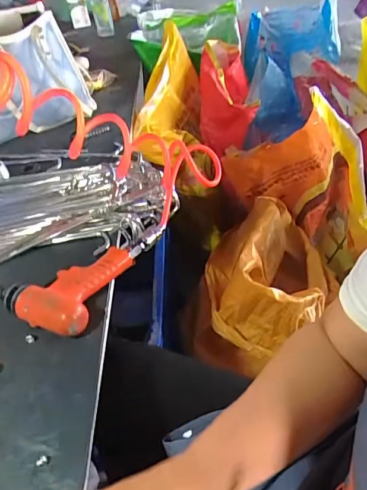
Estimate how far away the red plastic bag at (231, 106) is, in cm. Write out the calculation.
Edge pixels: (221, 41), (221, 156)
Actual size: about 29.3 cm
Apparent size = 156 - 41 = 115 px
Focal length: about 420 px
Depth = focal length * actual size / apparent size = 420 * 29.3 / 115 = 107.0 cm
